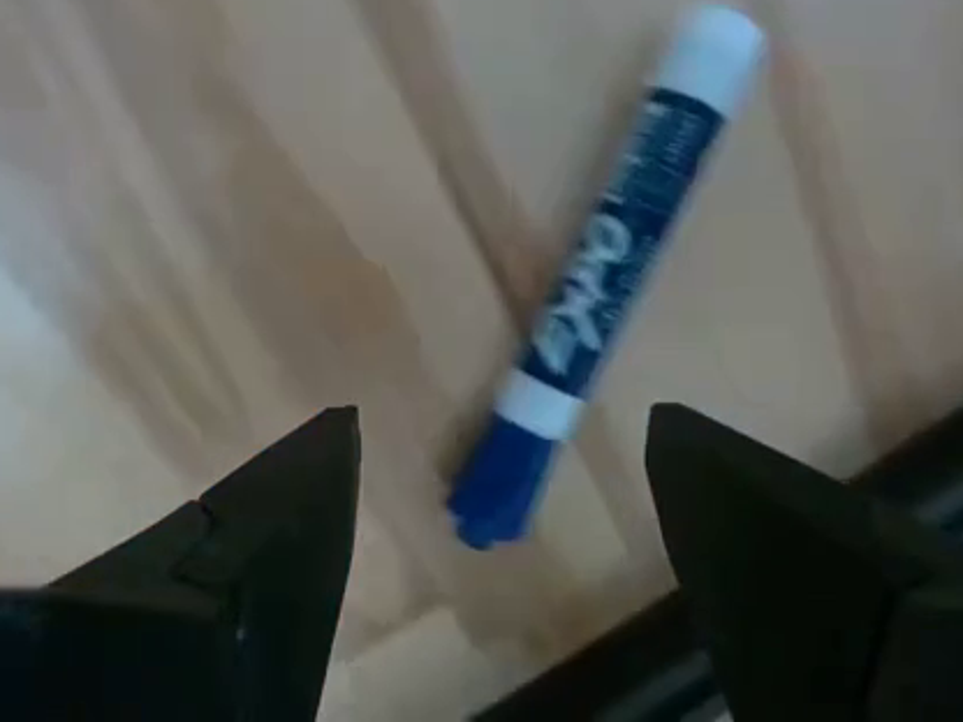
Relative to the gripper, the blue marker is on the right.
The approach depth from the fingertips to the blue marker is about five centimetres.
